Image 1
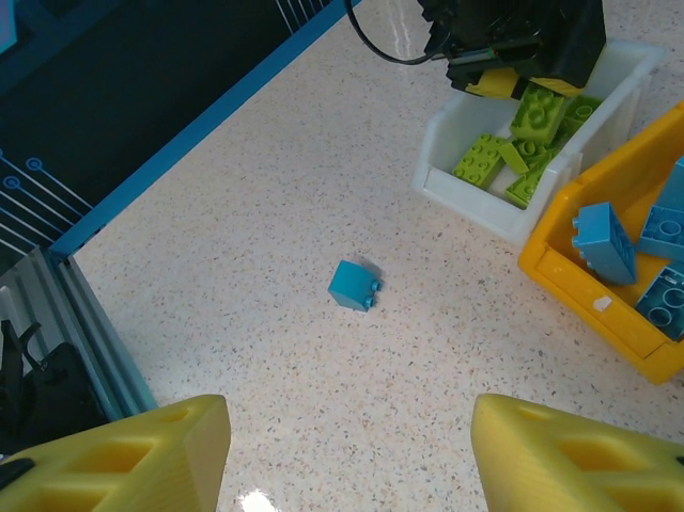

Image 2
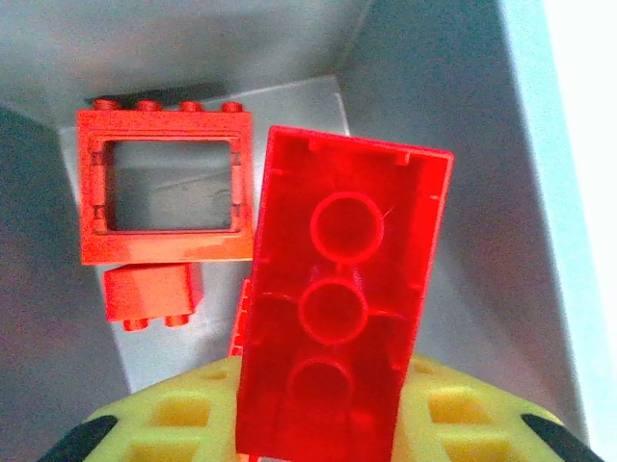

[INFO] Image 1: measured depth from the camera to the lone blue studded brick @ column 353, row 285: 362 millimeters
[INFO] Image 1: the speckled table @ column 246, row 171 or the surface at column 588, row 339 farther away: the speckled table @ column 246, row 171
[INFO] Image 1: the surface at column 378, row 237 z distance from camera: 412 millimeters
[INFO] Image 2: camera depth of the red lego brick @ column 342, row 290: 61 millimeters
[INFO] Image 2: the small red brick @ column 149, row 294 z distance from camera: 142 millimeters
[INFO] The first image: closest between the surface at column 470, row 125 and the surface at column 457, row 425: the surface at column 457, row 425
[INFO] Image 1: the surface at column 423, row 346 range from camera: 340 millimeters
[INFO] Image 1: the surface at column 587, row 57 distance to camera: 272 millimeters
